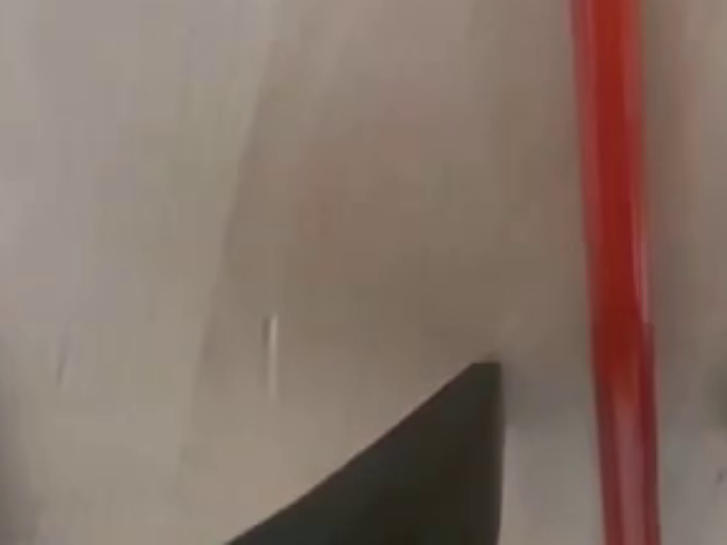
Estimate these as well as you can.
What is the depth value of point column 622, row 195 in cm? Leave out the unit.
9
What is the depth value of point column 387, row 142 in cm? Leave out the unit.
10
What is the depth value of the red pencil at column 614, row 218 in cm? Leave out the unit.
9
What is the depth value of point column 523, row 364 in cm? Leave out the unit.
10
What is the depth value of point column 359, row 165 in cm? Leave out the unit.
10
